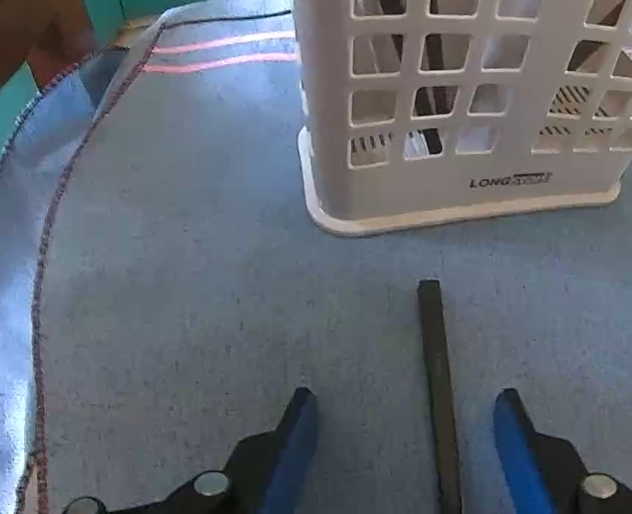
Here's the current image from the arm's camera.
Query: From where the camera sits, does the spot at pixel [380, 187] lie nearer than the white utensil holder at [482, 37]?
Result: no
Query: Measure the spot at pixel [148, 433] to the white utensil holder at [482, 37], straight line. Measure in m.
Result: Somewhere around 0.141 m.
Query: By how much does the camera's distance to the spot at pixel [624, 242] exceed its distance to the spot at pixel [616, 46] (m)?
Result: Approximately 0.050 m.
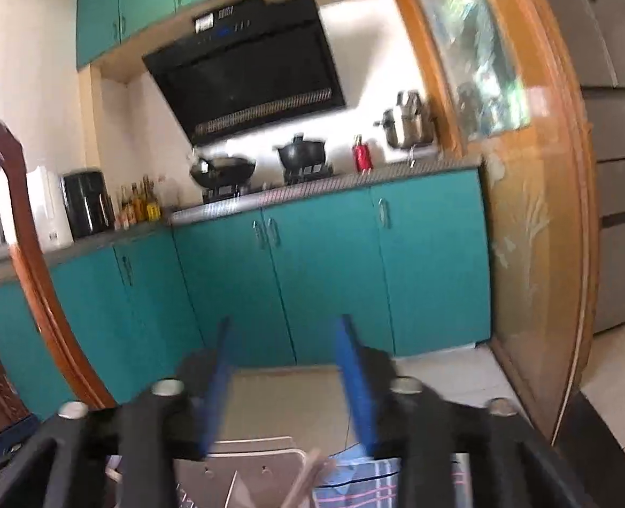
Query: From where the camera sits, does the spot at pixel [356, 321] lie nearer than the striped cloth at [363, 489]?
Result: no
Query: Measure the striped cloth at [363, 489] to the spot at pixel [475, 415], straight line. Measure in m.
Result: Somewhere around 0.344 m.
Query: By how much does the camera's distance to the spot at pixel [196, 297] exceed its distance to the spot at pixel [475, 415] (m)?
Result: Approximately 1.316 m.
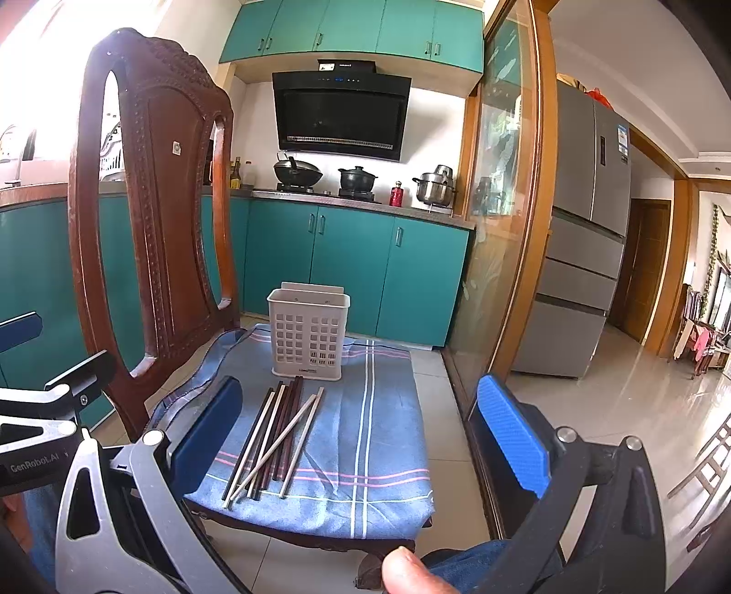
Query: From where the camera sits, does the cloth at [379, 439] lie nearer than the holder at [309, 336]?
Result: yes
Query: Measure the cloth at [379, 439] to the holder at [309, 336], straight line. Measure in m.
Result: Somewhere around 0.220 m.
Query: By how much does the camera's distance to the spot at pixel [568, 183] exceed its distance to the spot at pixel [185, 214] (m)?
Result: Approximately 0.748 m.
